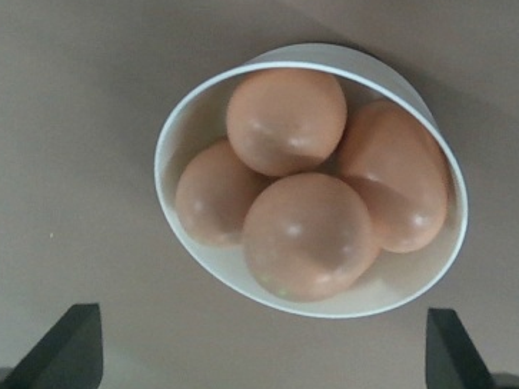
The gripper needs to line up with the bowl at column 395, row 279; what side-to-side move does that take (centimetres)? That's 4.9 cm to the right.
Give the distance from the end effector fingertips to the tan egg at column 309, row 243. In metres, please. 0.027 m, roughly.
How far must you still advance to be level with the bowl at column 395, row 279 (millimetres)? Estimated 64 mm.
